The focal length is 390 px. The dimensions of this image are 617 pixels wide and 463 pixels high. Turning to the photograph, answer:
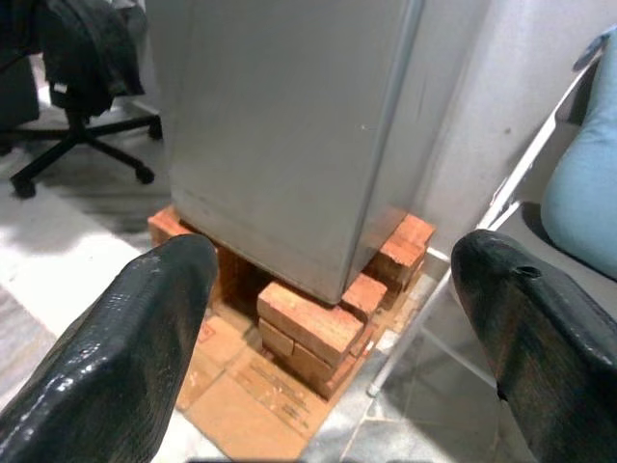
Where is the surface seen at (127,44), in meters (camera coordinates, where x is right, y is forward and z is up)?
(-0.498, 1.070, 0.512)

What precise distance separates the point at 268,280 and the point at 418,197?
0.45 meters

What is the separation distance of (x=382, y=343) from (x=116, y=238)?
0.77 metres

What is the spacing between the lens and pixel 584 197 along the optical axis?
2.039ft

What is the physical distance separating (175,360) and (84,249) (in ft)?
3.69

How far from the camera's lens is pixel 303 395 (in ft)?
2.69

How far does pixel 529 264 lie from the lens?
77mm

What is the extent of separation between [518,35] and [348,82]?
479 mm

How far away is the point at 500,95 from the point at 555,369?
2.927 ft

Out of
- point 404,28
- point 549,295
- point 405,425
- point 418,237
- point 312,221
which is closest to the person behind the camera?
point 549,295

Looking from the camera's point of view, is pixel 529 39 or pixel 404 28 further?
pixel 529 39

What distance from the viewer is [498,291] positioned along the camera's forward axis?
8.0 centimetres

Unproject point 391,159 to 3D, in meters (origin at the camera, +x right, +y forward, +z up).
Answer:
(0.129, 0.612, 0.112)

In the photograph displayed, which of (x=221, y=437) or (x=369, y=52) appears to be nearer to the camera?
(x=369, y=52)

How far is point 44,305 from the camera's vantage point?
90.7 cm

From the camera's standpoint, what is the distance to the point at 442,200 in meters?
1.00

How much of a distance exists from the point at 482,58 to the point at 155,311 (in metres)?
0.91

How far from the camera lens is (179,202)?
2.806 ft

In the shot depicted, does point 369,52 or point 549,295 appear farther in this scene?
point 369,52

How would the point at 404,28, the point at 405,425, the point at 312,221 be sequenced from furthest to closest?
the point at 405,425 → the point at 312,221 → the point at 404,28

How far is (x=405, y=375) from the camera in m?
0.89

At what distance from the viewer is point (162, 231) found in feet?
2.90

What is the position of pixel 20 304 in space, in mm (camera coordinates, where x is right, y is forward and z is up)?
(-665, 902, -168)
